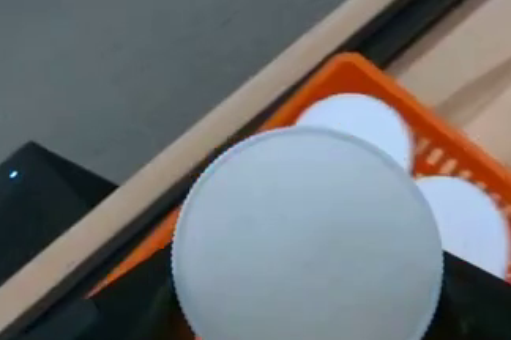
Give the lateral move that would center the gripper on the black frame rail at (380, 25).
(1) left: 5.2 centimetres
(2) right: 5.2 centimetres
(2)
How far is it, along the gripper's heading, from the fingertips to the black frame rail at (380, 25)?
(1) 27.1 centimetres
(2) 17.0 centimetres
(2)
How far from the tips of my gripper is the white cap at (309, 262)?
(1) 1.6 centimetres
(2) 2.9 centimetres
(2)
